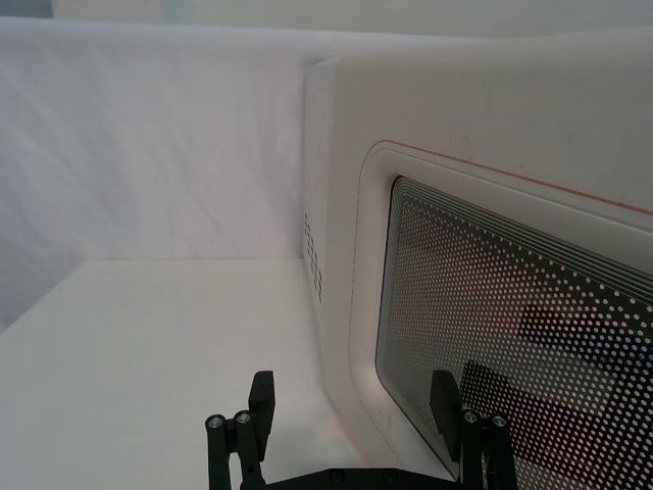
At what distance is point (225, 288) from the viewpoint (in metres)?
0.490

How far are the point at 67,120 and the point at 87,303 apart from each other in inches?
8.76

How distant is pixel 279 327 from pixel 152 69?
0.333 meters

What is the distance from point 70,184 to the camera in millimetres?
512

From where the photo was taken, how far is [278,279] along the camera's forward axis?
1.703 ft

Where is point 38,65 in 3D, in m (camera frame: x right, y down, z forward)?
(-0.332, -0.204, 0.456)

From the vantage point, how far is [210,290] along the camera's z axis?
1.585 feet

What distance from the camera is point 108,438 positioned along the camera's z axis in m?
0.276

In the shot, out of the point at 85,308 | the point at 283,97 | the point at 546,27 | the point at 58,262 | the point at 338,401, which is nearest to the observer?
the point at 338,401

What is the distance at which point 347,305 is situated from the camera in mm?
262

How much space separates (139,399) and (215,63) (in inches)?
14.64

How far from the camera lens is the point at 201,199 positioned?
1.768 ft

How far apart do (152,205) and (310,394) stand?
1.150 ft

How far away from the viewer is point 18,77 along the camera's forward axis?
1.504 ft

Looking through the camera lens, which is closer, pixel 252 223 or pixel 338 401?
pixel 338 401

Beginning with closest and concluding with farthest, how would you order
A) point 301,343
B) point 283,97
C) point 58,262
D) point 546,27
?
point 301,343, point 283,97, point 58,262, point 546,27

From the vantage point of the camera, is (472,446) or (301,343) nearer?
(472,446)

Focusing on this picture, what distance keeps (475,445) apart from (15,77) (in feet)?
1.905

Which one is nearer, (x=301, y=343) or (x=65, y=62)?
(x=301, y=343)

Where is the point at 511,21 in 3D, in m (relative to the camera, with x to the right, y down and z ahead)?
(0.269, -0.331, 0.594)

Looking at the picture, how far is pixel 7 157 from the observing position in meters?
0.491

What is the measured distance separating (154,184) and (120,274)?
0.405 ft

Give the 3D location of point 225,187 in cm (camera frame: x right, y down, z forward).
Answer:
(-13.8, -7.7, 53.6)
